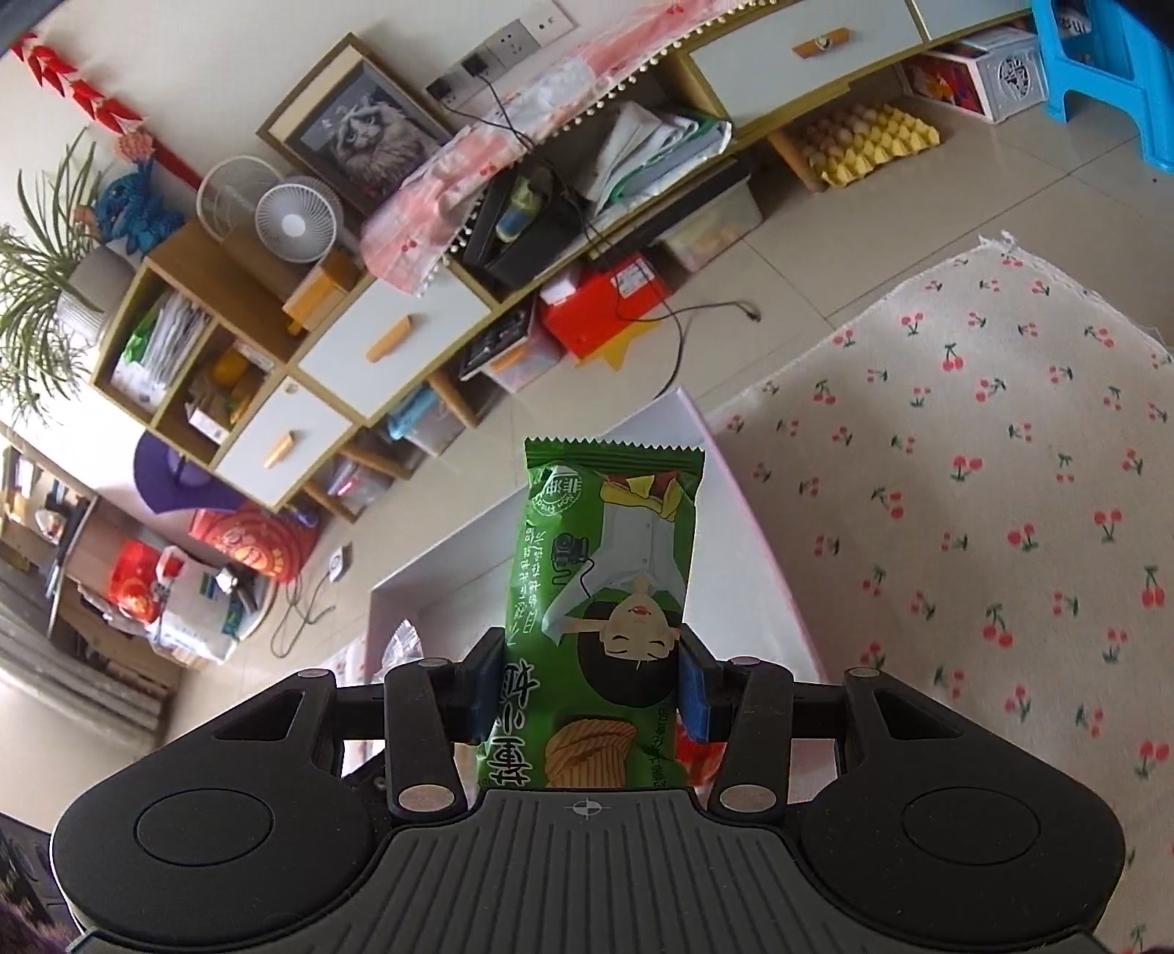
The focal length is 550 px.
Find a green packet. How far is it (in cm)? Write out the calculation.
Location: (605, 538)
Endpoints: (507, 611), (680, 621)
Size in the image = sqrt((680 - 507)^2 + (621 - 611)^2) = 173 px
True size: about 3.9 cm
Depth = focal length * true size / size in the image = 550 * 3.9 / 173 = 12.4 cm
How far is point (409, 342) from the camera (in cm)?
96.0
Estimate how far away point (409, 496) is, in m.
1.213
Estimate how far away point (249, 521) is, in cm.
129.3
